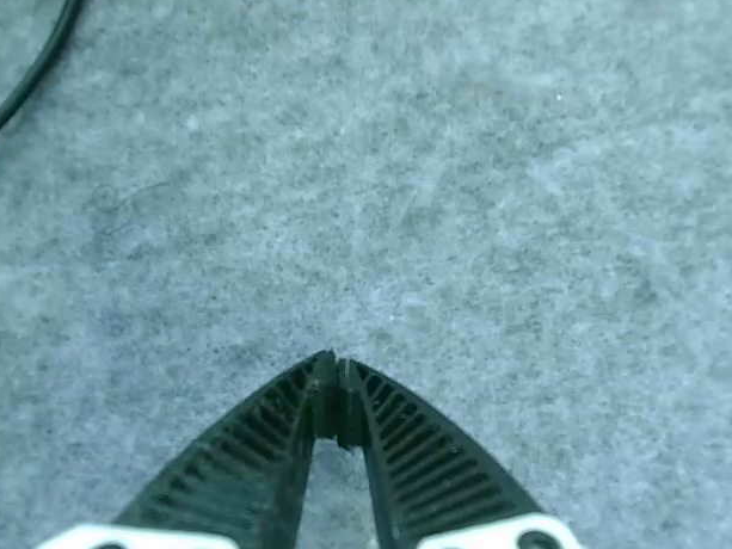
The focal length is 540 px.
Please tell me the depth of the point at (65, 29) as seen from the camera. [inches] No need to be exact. 6 inches
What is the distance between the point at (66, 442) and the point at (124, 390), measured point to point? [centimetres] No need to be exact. 2 centimetres
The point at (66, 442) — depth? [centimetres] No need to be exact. 14 centimetres
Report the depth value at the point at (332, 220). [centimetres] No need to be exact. 14 centimetres
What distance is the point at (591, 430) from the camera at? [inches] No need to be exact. 5 inches
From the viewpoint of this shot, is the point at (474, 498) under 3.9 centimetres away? no
